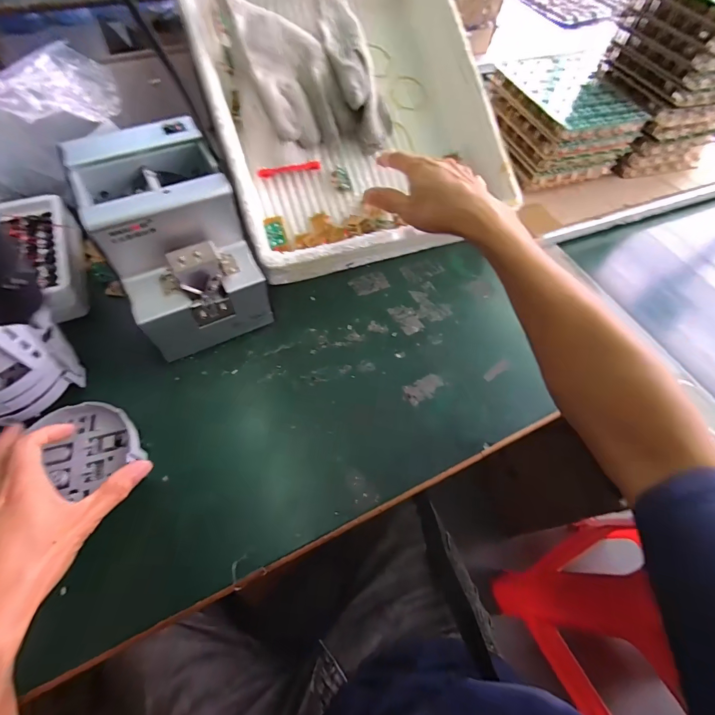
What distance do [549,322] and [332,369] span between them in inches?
8.61

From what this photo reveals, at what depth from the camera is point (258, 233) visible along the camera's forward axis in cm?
40.6

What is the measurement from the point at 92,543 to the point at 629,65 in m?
0.902

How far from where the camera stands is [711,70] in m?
0.484

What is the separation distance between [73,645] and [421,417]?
393 mm

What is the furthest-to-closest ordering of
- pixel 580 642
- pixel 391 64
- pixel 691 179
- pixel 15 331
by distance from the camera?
pixel 580 642
pixel 691 179
pixel 391 64
pixel 15 331

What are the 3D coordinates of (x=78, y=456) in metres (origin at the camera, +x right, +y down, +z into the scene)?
(-0.251, 0.090, 0.343)

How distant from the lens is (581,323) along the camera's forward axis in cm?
27.8

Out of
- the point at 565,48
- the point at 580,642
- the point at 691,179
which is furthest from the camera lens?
the point at 565,48

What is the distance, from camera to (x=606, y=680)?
2.388 ft

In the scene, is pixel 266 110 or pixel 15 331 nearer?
pixel 15 331

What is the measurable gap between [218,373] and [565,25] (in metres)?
1.204

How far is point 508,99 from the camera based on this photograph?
52.5cm

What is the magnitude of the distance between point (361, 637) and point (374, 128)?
61.5 centimetres

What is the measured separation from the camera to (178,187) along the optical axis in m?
0.336

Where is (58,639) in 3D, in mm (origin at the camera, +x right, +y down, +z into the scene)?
(-267, 252, 340)

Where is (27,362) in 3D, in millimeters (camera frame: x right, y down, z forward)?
(-284, 4, 327)

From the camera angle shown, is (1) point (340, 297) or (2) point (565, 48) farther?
(2) point (565, 48)

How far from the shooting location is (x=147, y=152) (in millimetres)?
368

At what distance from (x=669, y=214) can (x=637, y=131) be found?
150mm

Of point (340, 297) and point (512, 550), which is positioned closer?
point (340, 297)

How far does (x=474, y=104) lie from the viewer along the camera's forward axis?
0.485 meters

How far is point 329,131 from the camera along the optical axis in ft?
1.542
